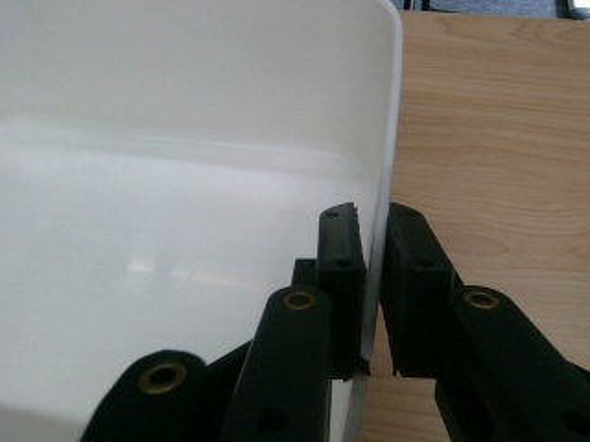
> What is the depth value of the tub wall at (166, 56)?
20.3 cm.
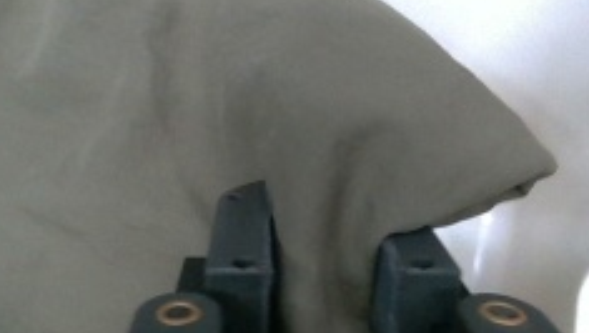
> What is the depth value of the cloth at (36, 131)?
14.5 cm.
